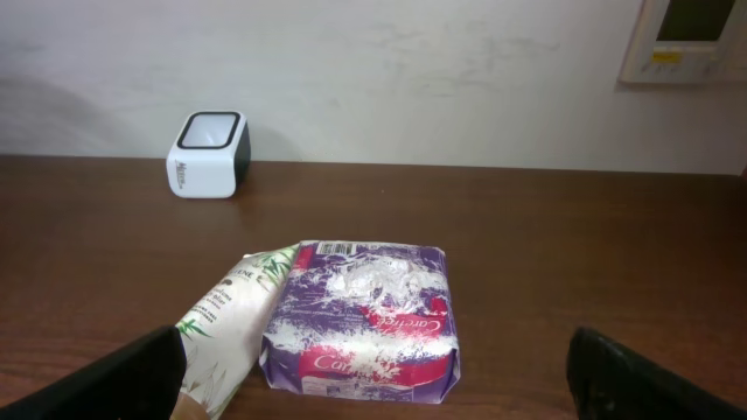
Q1. Find the left/right offset of the purple pack at <358, 340> relative to the tips of the gripper.
A1. 0.8 centimeters to the left

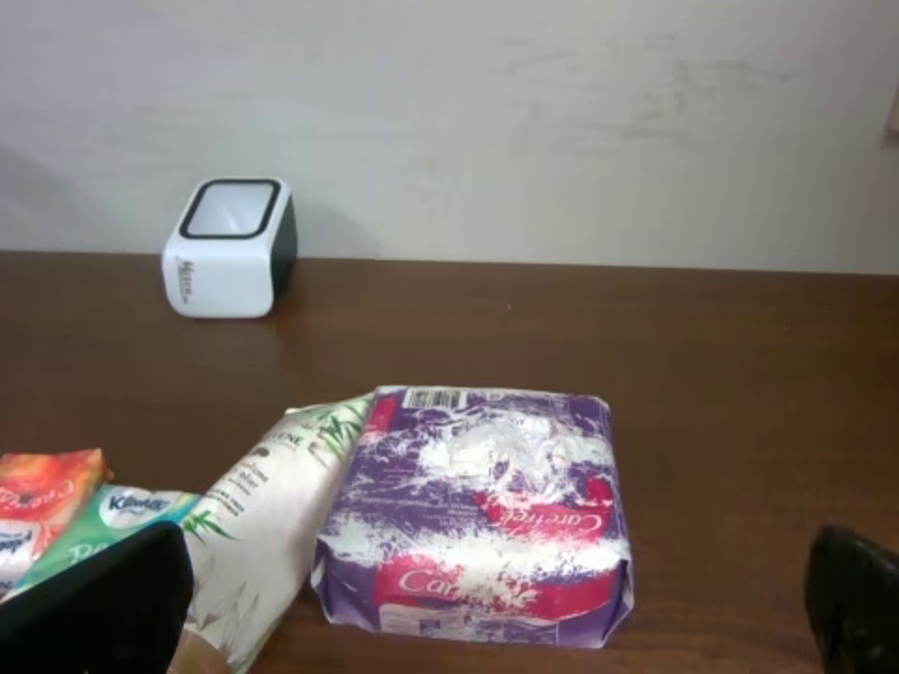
Q2. Find the left/right offset of the purple pack at <476, 553> relative to the tips of the gripper.
A2. 0.6 centimeters to the left

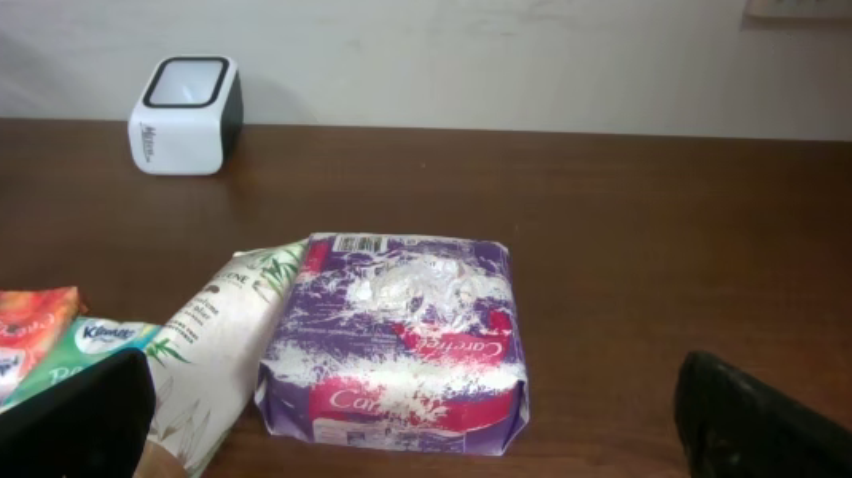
Q3. Find the left/right offset of the purple pack at <390, 368> relative to the tips of the gripper.
A3. 0.8 centimeters to the left

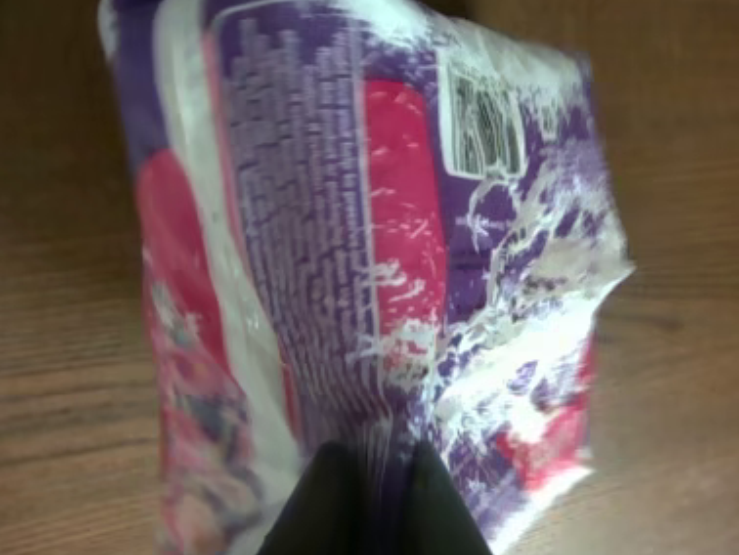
Q4. Find the left/right offset of the purple pack at <386, 258> relative to the tips of the gripper.
A4. 0.3 centimeters to the right

